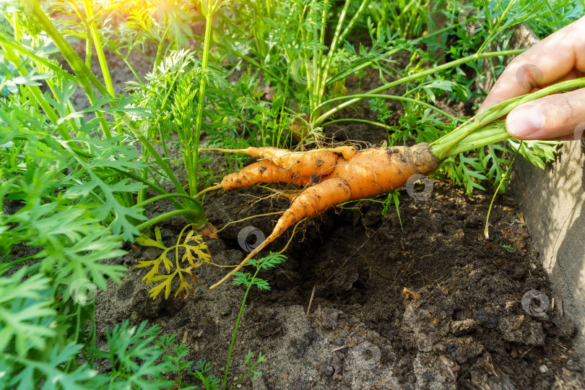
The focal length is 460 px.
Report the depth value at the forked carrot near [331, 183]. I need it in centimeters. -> 25
